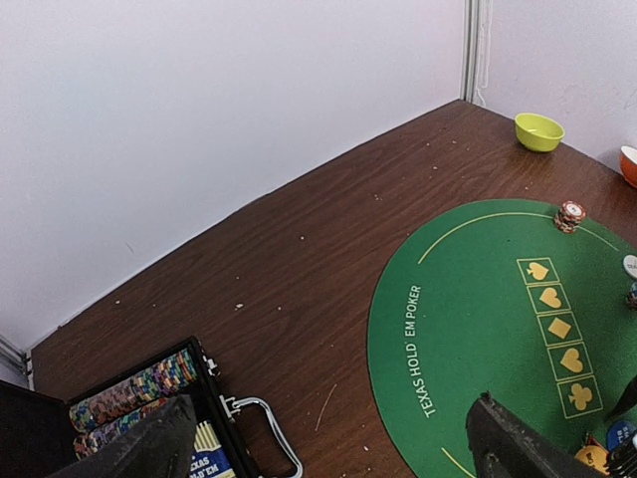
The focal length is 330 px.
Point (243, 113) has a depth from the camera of 481 mm.
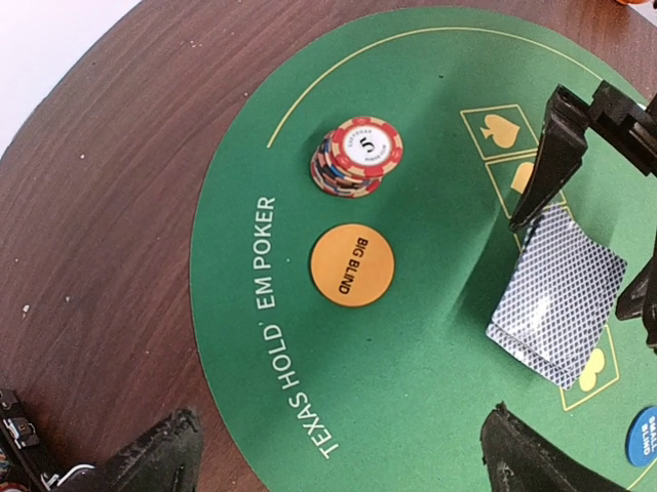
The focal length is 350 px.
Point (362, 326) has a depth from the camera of 196 mm.
